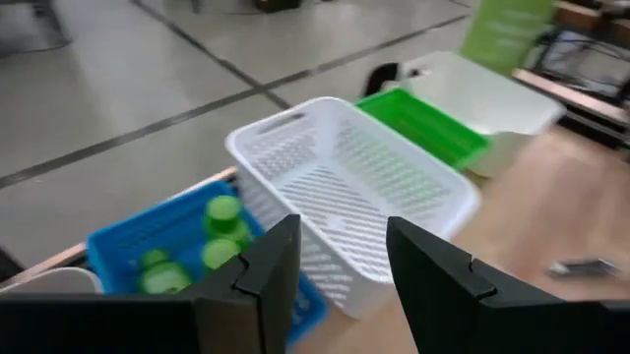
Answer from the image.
Is moving up or moving down in the wrist cam view what aims the gripper at the small green bottle at (164,278)? Tell me briefly.
Down, as the camera sees it.

Align with the blue basket at (164,227): left or right? Tell me briefly.
Confirmed: left.

The small green bottle at (164,278): left or right of the hand? Tell me briefly.
Going by the photo, left.

Robot, how far forward along the gripper's axis is the blue basket at (164,227) from your fingertips? Use centimetres. Tell me briefly.
Approximately 14.2cm.

How far forward is the small green bottle at (164,278), measured from the fingertips along where the gripper points? Use centimetres. Tell me briefly.
10.9cm forward.

